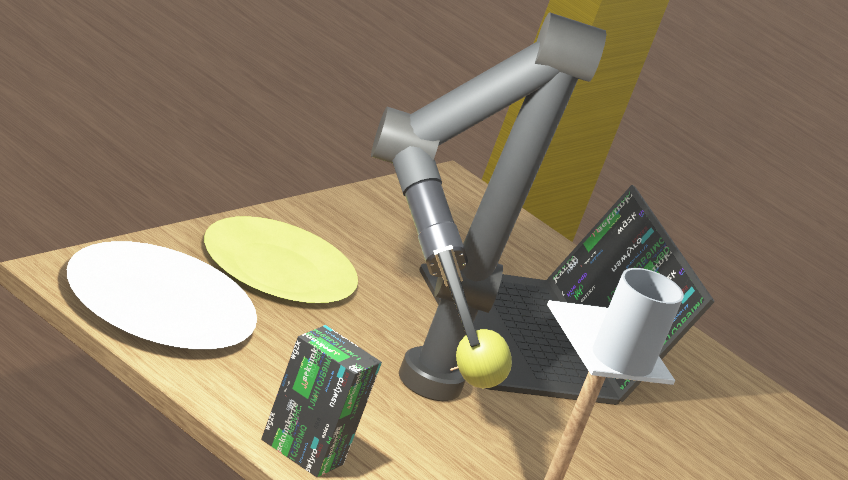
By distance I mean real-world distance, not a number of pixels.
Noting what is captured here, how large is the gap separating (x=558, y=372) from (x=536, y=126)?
51.5 cm

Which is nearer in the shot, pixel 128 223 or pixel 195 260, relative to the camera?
pixel 195 260

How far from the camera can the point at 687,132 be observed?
272.45 inches

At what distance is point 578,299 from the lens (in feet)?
13.966

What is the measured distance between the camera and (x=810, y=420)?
13.923 ft

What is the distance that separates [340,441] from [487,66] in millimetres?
3290

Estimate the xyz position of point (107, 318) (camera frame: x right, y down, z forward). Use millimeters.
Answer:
(-413, 102, 3795)

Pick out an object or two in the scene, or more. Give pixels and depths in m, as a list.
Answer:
- box (321, 400): 3.628 m
- mug (637, 322): 3.452 m

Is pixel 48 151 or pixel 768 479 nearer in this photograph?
pixel 768 479

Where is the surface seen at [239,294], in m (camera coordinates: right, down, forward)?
(-0.252, 0.074, 3.965)

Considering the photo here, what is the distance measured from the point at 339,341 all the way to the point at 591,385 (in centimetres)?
32.6

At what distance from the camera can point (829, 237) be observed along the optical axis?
6.650m

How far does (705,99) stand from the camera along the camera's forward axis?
7143mm

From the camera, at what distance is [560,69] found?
11.931ft

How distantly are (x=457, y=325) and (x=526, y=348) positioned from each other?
0.251 meters

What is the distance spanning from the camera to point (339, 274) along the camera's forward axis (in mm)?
4133

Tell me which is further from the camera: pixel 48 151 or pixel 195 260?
pixel 48 151

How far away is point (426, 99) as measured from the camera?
6.586 metres
